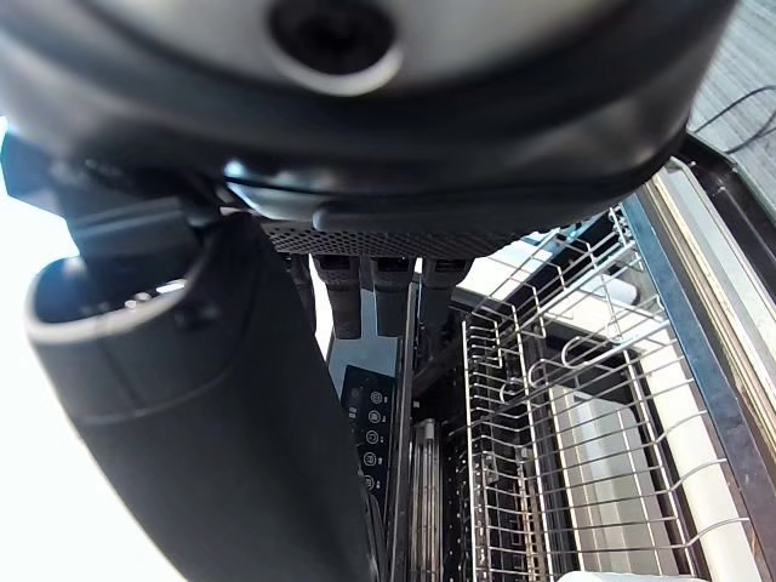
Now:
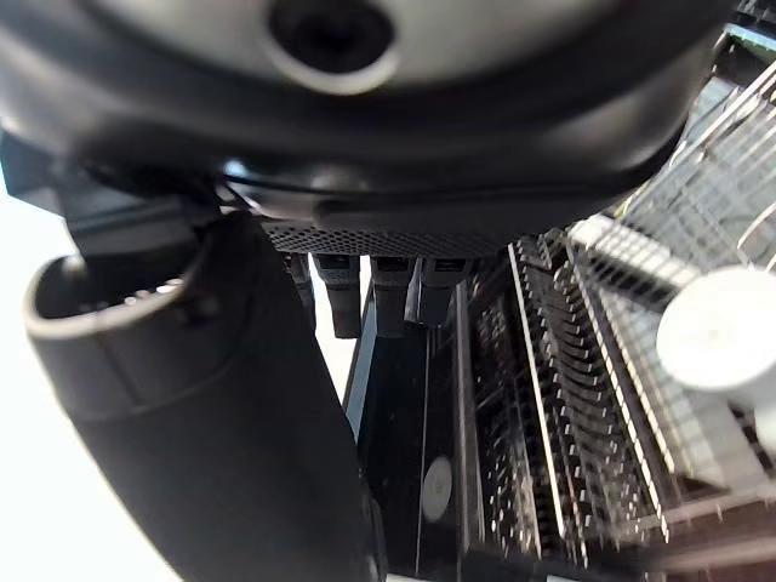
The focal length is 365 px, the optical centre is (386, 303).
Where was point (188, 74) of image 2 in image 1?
on the gripper
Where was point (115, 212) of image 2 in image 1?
moved
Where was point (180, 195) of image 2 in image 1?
on the gripper
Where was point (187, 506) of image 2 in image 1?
on the gripper
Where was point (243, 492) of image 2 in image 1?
on the gripper
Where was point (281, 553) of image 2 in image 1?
on the gripper
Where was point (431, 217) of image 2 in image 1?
on the gripper
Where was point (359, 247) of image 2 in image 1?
on the gripper
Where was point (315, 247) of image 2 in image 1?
on the gripper
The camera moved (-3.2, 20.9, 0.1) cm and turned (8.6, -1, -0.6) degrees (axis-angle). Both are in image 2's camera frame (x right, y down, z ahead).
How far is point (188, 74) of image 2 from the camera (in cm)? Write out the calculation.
In image 1: it moves with the camera, so can't triangulate
Estimated depth: about 4.0 cm
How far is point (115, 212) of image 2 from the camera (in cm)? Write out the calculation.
In image 1: it moved, so can't triangulate
Estimated depth: about 4.8 cm
